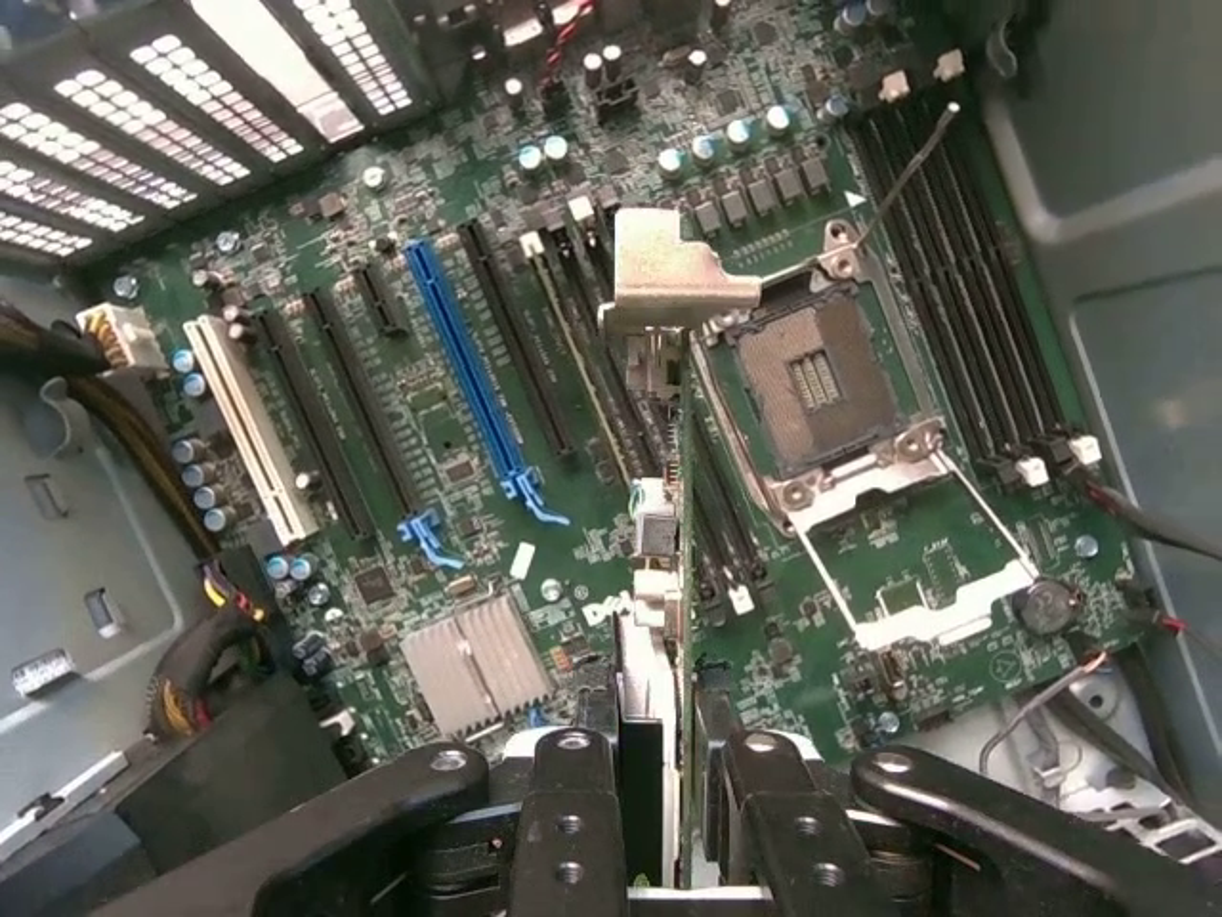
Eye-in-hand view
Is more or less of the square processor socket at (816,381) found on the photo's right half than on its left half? more
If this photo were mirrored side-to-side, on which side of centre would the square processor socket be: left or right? left
